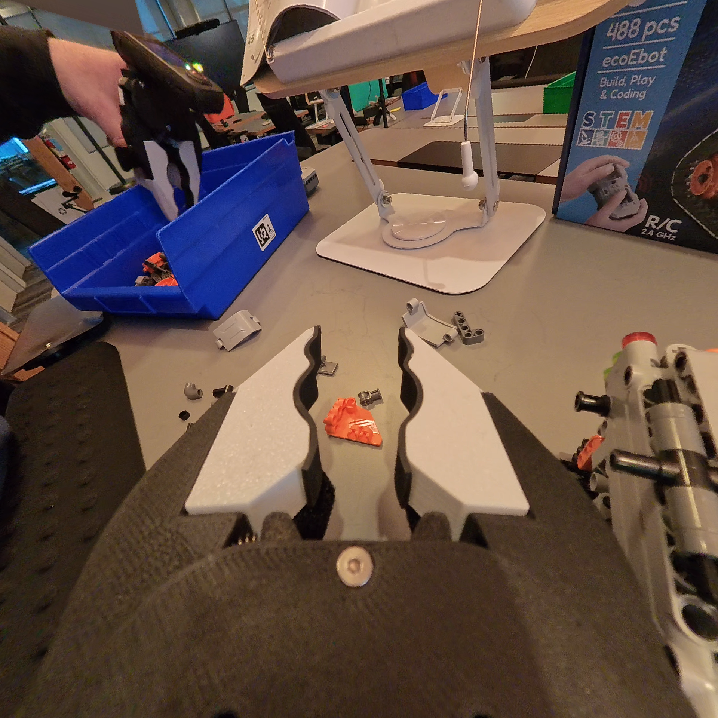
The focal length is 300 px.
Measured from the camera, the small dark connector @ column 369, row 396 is 21.0 cm away.
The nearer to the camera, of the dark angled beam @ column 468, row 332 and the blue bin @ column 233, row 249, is the dark angled beam.
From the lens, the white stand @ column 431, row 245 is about 32.3 cm away.
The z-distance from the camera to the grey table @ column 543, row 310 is 23.1 cm.
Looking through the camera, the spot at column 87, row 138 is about 437.3 cm away.
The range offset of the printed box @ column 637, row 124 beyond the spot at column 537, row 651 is 17.6 cm.
